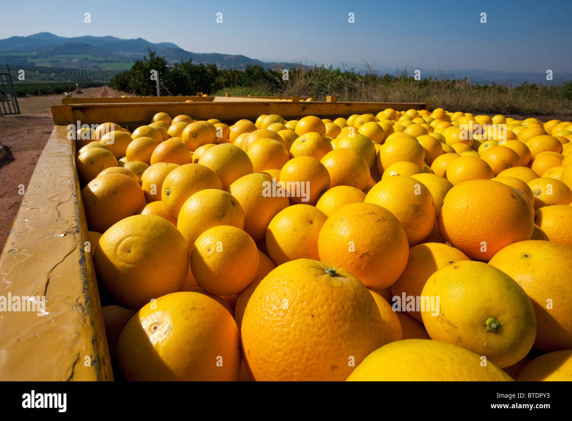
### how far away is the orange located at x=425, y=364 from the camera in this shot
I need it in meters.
About 0.161 m.

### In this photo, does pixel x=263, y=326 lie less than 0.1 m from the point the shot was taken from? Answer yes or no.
No.

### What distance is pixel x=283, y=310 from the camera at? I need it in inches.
About 7.5 in.

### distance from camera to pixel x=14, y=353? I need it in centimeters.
About 14.4 cm.

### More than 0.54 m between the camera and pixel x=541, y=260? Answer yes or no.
No.

